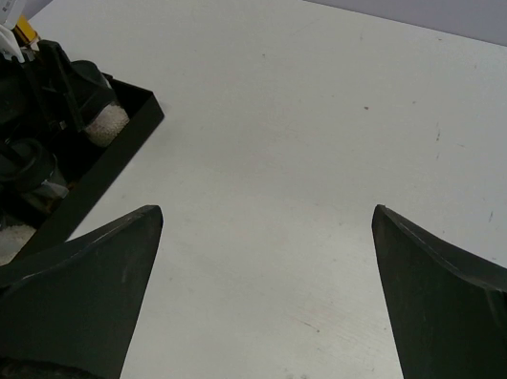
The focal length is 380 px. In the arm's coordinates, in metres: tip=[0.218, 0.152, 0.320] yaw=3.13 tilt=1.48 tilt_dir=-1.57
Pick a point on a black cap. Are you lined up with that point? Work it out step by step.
Black cap: at (25, 172)
Going straight down, the gripper lands at: (299, 346)
Gap right in the image ≈ -0.301 m
Gap up in the image ≈ 0.164 m
Image right, in the arm's axes = (cos(yaw), sin(yaw)) = (cos(3.13), sin(3.13)) = (-1.000, 0.012)
Image up, in the arm's axes = (-sin(yaw), cos(yaw)) = (-0.012, -1.000)
Move = gap right · image right + gap up · image up = -0.301 · (-1.000, 0.012) + 0.164 · (-0.012, -1.000) = (0.299, -0.168) m
Target = tip + move = (0.218, 0.152) + (0.299, -0.168) = (0.517, -0.016) m
Distance to move = √(0.299² + (-0.168)²) = 0.343 m
Lined up (within 0.02 m)? 0.343 ≥ 0.02, so no
